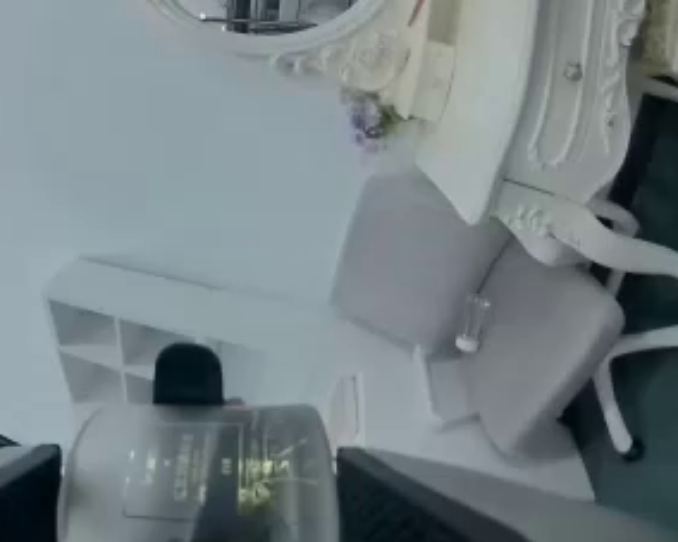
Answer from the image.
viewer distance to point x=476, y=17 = 68.0 cm.
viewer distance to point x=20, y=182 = 98.1 cm.
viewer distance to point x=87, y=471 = 6.3 cm.
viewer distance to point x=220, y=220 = 111.9 cm.
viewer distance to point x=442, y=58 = 77.3 cm.
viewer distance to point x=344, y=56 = 85.6 cm.
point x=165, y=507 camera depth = 6.3 cm.
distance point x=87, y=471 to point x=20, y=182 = 150.5 cm.
